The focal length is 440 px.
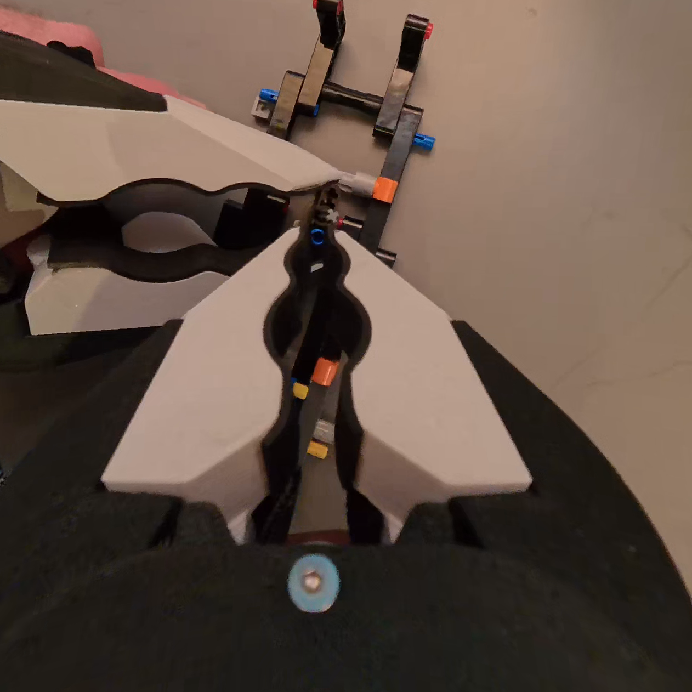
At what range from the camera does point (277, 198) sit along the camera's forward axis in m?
0.17

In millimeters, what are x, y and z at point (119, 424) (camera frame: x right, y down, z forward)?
(-37, 12, 72)

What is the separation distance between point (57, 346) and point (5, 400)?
10.5 cm

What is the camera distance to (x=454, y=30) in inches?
6.29

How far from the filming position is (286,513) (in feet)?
0.62

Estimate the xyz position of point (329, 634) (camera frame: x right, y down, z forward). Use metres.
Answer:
(-0.002, 0.029, 0.051)

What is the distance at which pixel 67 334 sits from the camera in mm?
133

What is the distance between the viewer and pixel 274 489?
0.258 feet

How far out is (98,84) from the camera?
0.312 feet

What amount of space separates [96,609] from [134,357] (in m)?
0.04

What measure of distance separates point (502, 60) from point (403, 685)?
190 millimetres

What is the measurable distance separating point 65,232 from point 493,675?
15.8cm

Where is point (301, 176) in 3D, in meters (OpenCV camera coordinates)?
(-0.015, -0.056, 0.135)

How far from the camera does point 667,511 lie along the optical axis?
0.18 m

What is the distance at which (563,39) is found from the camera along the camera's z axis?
0.16 m

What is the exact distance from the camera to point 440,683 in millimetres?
49
